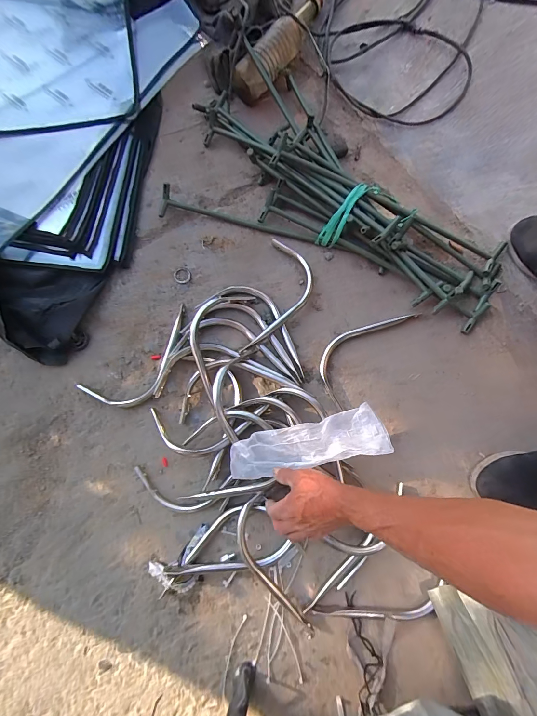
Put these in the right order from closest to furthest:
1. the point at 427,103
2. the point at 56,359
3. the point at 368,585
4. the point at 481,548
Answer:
the point at 481,548 < the point at 368,585 < the point at 56,359 < the point at 427,103

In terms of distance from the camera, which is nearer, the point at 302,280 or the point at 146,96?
the point at 302,280

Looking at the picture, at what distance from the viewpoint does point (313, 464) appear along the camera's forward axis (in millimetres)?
519

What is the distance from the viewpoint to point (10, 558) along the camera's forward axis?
581mm

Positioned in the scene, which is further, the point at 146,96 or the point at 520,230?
the point at 146,96

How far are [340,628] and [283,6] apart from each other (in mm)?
1349

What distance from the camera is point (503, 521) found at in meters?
0.267

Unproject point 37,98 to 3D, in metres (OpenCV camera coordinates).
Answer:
(-0.550, -0.618, 0.747)

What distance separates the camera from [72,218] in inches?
27.07

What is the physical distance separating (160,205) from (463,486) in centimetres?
83.3

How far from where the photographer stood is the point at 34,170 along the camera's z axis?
73.7 cm

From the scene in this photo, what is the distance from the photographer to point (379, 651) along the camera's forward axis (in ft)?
1.751

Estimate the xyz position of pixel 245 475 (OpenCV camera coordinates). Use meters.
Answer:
(-0.039, 0.200, 0.532)

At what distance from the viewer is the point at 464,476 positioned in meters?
0.581

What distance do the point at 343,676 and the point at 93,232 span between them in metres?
0.968

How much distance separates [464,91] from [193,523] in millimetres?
1038

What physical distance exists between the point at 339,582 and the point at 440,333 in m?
0.500

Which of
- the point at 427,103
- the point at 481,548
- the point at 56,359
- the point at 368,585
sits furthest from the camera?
the point at 427,103

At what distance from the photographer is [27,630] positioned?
55.6cm

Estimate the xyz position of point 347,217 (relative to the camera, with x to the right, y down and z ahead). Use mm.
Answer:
(156, -278, 621)

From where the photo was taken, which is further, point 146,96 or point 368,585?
point 146,96

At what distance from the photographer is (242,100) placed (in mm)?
748

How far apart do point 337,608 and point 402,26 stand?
120.7 centimetres
